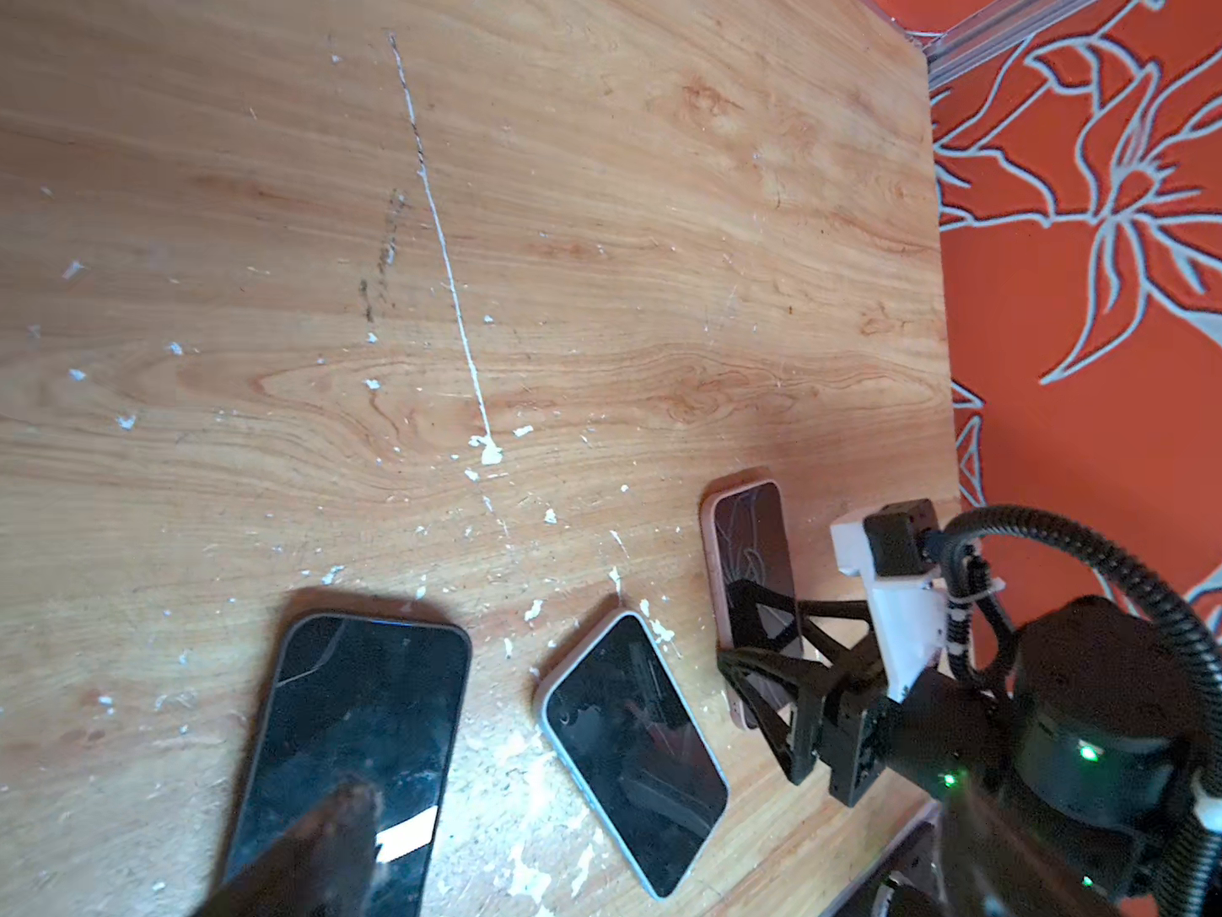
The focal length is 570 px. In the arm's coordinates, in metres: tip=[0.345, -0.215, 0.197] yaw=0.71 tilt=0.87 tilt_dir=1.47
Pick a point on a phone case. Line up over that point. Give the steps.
Phone case: at (563, 669)
Going straight down, the gripper lands at: (357, 657)
Offset right in the image ~ 0.096 m
Offset up in the image ~ -0.018 m
Image right, in the arm's axes = (cos(yaw), sin(yaw)) = (cos(0.71), sin(0.71)) = (0.758, 0.652)
Image up, in the arm's axes = (-sin(yaw), cos(yaw)) = (-0.652, 0.758)
Move = offset right * image right + offset up * image up = 0.096 * (0.758, 0.652) + (-0.018) * (-0.652, 0.758) = (0.085, 0.049) m
Goal = tip + move = (0.345, -0.215) + (0.085, 0.049) = (0.430, -0.166) m
Distance to move = sqrt(0.085**2 + 0.049**2) = 0.098 m
Already lined up (within 0.02 m)? 0.098 >= 0.02, so no
